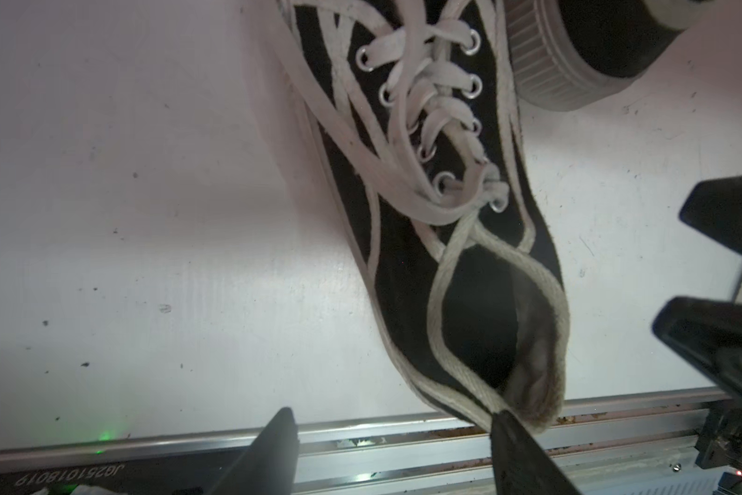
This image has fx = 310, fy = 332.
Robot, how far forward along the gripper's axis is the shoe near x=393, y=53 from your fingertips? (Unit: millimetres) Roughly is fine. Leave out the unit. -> 68
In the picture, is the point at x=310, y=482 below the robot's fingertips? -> yes
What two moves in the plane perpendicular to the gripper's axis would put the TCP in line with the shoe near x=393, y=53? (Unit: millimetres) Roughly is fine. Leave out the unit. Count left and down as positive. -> -2, -97
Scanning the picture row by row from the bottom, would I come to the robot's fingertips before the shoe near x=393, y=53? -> yes
